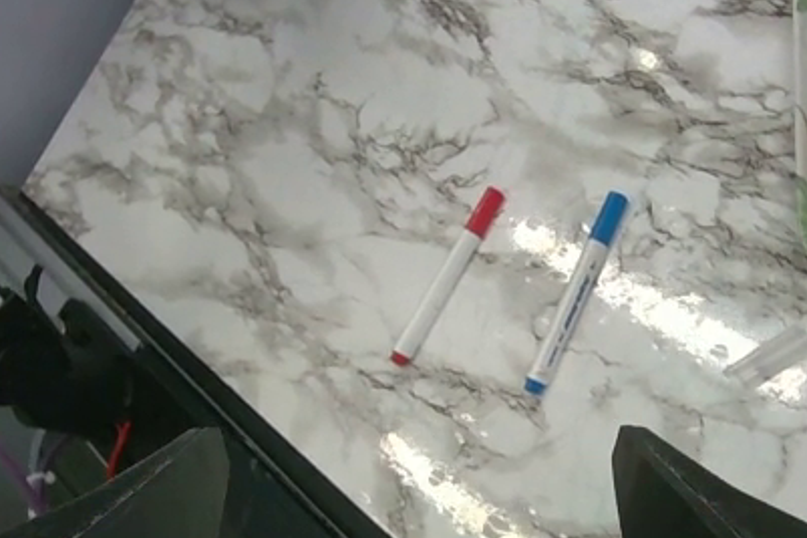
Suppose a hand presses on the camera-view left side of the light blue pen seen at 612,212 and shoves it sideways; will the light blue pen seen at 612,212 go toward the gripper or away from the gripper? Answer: Away from the gripper.
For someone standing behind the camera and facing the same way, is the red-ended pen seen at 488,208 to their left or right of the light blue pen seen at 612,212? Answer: Left.
